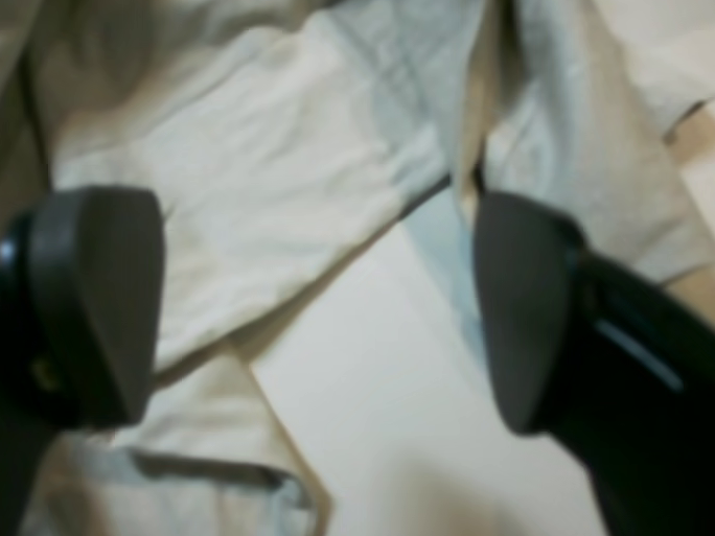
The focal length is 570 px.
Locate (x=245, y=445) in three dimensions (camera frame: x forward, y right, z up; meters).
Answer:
(0.201, -0.040, -0.063)

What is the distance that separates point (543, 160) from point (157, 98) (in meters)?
0.16

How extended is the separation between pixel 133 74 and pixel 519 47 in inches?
6.41

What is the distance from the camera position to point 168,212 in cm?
23.3

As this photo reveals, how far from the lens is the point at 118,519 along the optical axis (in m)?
0.20

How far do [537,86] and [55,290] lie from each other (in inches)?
7.88

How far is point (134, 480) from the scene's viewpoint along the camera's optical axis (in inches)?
7.96

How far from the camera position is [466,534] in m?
0.21

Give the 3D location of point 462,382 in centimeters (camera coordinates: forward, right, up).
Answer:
(22.5, 4.0, -4.5)

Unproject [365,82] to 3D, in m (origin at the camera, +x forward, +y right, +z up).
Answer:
(0.256, 0.003, 0.083)

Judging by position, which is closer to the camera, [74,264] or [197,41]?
[74,264]

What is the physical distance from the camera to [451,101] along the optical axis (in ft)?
0.76

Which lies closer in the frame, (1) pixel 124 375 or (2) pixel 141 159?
(1) pixel 124 375

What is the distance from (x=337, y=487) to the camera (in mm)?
211

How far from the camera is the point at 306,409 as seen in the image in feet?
0.71

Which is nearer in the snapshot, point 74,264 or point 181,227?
point 74,264

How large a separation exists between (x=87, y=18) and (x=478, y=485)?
0.26 m

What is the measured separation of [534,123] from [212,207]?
13.2cm

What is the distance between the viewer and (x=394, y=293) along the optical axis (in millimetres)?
232

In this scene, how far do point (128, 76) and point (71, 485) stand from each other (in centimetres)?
17.0

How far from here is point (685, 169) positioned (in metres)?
0.26
